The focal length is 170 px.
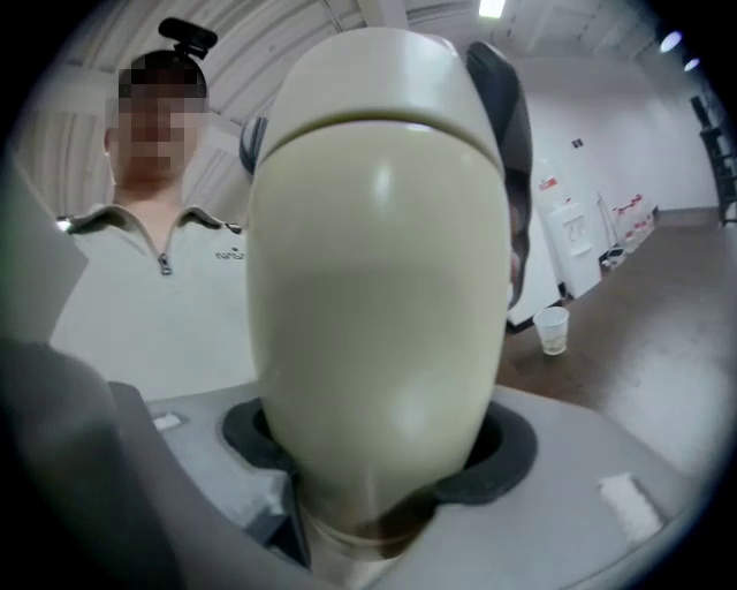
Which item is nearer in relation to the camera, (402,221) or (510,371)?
(402,221)

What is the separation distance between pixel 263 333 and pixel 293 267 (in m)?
0.03

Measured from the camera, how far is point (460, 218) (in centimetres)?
5.3

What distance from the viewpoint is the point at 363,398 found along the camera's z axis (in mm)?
54

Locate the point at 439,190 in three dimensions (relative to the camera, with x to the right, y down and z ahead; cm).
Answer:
(2.2, -3.4, 5.2)

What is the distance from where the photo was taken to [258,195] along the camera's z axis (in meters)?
0.06

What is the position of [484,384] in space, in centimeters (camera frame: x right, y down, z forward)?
(4.6, 3.9, 6.0)

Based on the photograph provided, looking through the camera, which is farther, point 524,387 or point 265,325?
point 524,387

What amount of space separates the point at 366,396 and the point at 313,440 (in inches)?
1.34

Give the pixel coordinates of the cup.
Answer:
(553, 331)

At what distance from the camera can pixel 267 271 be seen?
0.06 meters

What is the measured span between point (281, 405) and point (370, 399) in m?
0.04

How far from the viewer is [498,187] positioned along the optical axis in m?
0.06

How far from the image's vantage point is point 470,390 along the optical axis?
0.06 m

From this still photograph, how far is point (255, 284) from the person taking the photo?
6.2cm

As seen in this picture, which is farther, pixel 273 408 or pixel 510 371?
pixel 510 371

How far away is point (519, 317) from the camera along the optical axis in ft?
4.14
